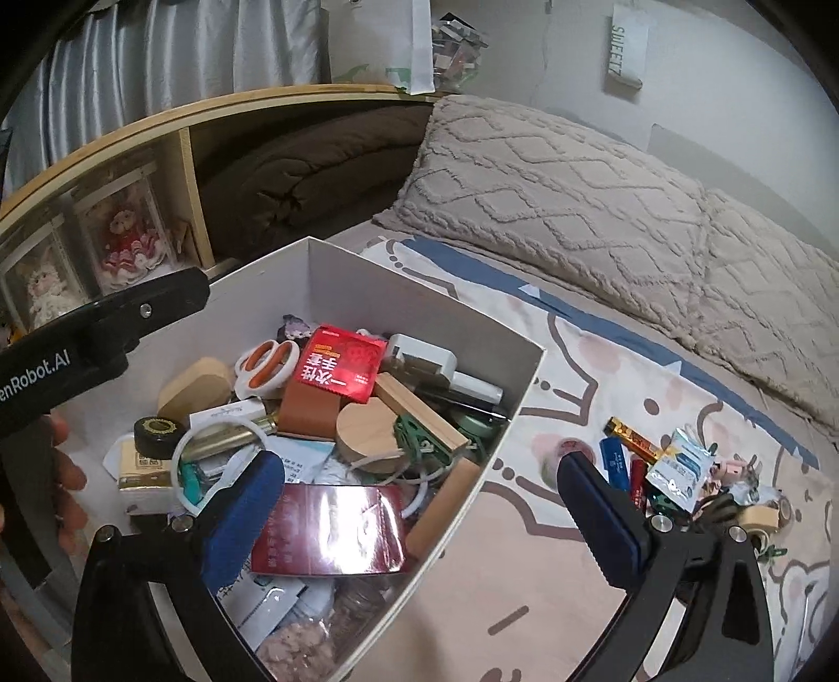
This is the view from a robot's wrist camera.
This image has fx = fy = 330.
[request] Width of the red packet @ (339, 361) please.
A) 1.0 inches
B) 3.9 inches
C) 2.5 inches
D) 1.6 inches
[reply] C
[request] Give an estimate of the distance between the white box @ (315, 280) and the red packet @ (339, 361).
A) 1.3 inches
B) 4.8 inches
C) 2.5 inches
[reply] B
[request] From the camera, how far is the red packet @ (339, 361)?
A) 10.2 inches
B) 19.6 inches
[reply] A
